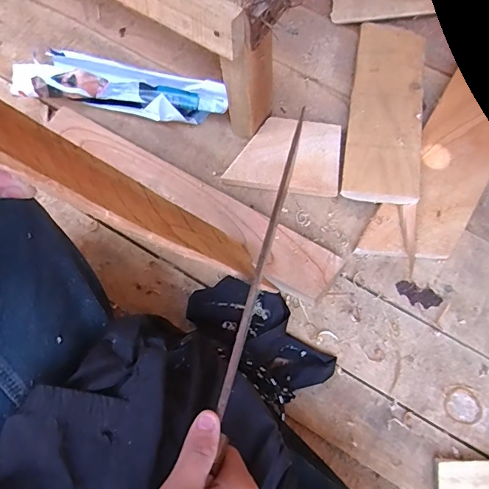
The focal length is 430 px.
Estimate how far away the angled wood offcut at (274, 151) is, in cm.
53.1
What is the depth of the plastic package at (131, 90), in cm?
54.0
